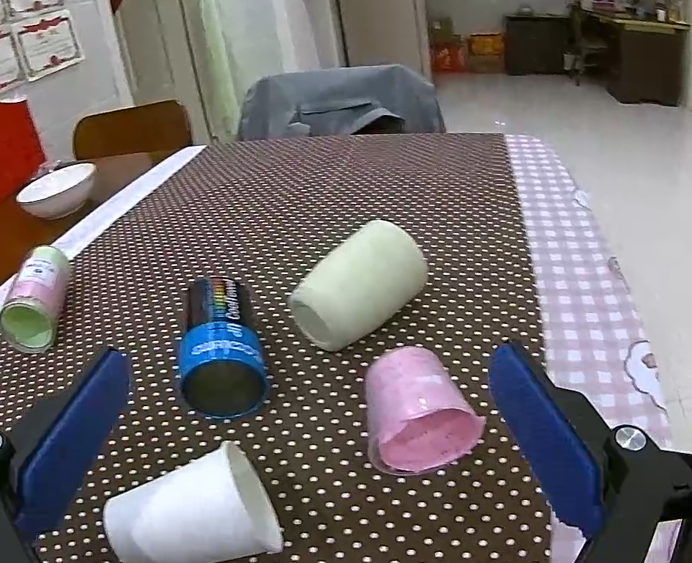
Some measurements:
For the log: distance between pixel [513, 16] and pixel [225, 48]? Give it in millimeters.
3238 mm.
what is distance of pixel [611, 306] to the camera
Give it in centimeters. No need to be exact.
37 cm.
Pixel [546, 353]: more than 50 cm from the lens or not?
No.
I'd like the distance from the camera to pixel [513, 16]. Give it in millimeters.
3817 mm.
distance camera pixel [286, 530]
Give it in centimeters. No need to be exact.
25 cm.
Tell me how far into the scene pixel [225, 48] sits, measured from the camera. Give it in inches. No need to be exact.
86 in.
